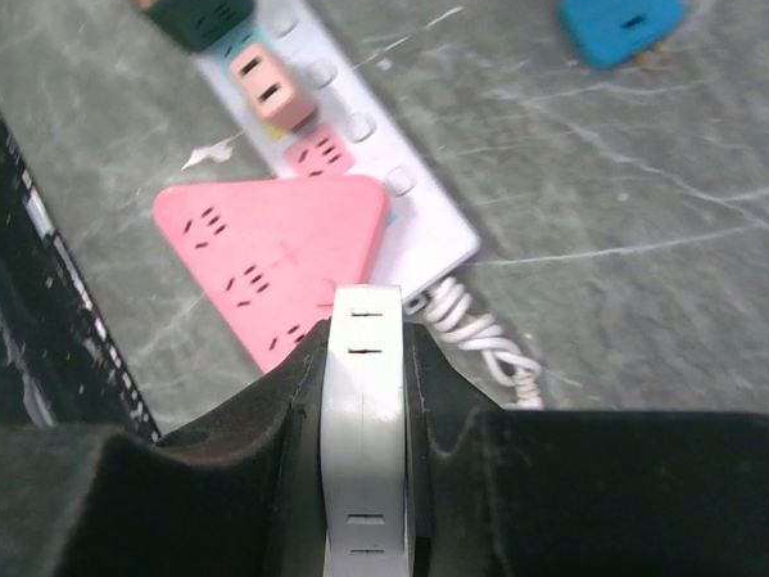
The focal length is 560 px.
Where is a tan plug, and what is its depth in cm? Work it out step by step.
Pixel: (284, 104)
Endpoints: (240, 54), (301, 124)
Size in the image = sqrt((301 - 240)^2 + (124 - 54)^2) = 93 px
Physical size: about 4.9 cm
Distance = focal length * physical size / size in the image = 560 * 4.9 / 93 = 29.5 cm
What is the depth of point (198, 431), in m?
0.079
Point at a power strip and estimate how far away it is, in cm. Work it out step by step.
Pixel: (432, 239)
Endpoints: (273, 169), (374, 95)
Size in the image = sqrt((374 - 273)^2 + (169 - 95)^2) = 125 px
Physical size: about 7.8 cm
Distance = focal length * physical size / size in the image = 560 * 7.8 / 125 = 34.9 cm
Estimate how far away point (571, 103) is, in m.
0.362
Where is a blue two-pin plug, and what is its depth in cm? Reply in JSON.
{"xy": [622, 5], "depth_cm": 34.4}
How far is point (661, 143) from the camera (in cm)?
35.7
